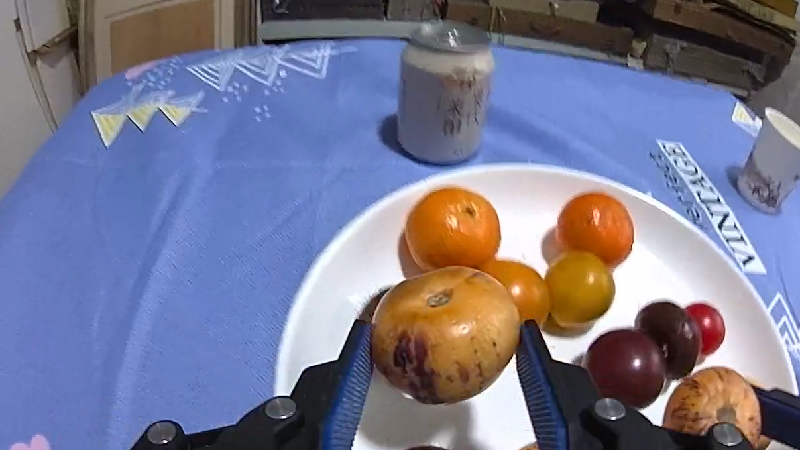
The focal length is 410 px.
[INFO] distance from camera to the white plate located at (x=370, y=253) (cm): 19.7
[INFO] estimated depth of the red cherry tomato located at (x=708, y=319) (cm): 17.9
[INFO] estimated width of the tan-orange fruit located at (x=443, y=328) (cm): 4.3
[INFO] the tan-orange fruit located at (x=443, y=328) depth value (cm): 10.3
